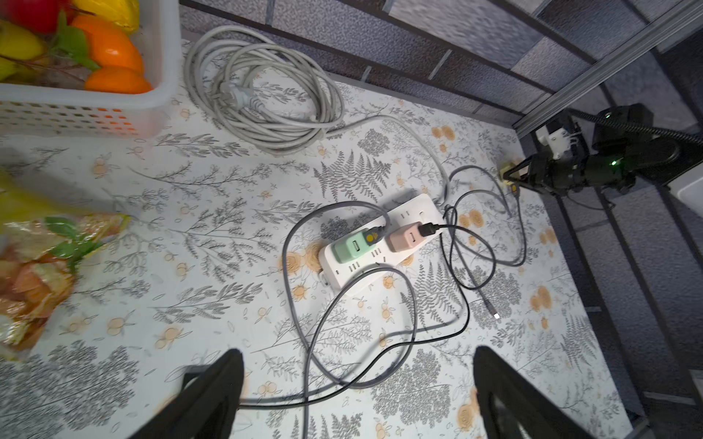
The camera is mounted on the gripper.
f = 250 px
**What distance separates the surface at (x=570, y=206) from the camera?**
0.670 m

**How far is it from the surface at (x=112, y=150) over to the surface at (x=570, y=206)?**
0.950 m

**How far is the surface at (x=290, y=32) from me, looking through this camera?**
0.437 m

**depth of the surface at (x=112, y=150)**
0.288 m

